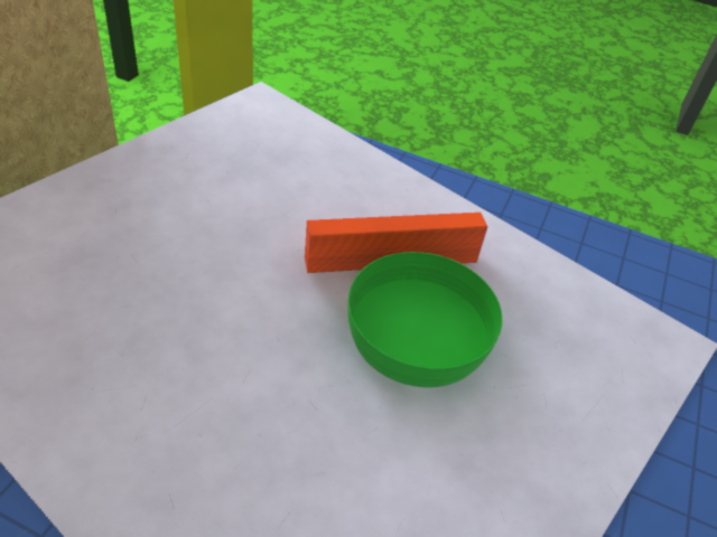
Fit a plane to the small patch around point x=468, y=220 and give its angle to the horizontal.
1°
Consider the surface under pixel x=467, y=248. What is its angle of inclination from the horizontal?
90°
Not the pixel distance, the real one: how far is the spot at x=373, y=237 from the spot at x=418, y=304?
66 millimetres
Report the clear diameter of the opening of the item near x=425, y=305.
117 millimetres
